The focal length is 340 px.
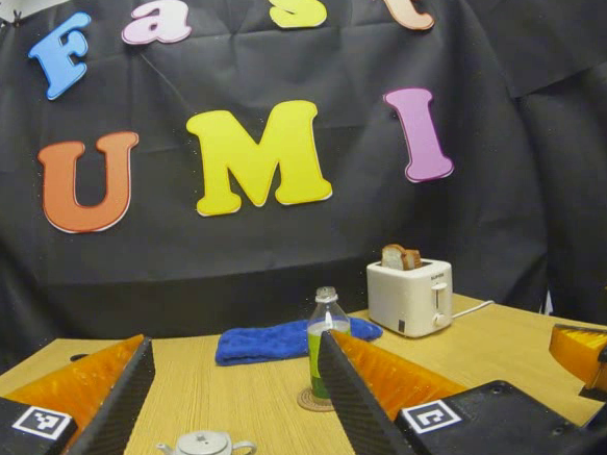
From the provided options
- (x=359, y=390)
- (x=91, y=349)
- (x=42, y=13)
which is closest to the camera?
(x=359, y=390)

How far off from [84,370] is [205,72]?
904mm

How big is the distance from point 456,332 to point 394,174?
463 millimetres

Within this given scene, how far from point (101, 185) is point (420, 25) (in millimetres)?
1077

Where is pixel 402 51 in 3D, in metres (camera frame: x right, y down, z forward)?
(0.327, -0.572, 0.838)

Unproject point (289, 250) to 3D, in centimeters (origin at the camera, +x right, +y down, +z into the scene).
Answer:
(-3.1, 6.2, 79.0)

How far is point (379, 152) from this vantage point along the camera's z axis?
837mm

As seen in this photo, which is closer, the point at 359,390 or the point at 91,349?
the point at 359,390

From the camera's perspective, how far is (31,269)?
65.4 cm

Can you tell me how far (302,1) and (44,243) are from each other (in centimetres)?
115.1

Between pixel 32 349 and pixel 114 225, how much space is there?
496 mm

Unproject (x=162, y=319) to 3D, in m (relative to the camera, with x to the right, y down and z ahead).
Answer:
(-0.329, 0.261, 0.731)

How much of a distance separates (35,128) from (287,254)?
2.758ft

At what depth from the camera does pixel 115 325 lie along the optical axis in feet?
2.322

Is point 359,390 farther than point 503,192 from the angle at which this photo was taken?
No

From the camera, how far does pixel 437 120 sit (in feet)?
2.750

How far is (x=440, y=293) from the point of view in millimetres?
612

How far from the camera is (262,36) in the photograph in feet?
2.735

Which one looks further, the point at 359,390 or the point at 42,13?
the point at 42,13

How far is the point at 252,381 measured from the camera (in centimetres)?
51.9

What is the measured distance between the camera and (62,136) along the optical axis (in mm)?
722

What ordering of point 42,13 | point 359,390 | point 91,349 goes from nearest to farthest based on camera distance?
point 359,390, point 91,349, point 42,13

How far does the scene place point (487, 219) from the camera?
83.0cm
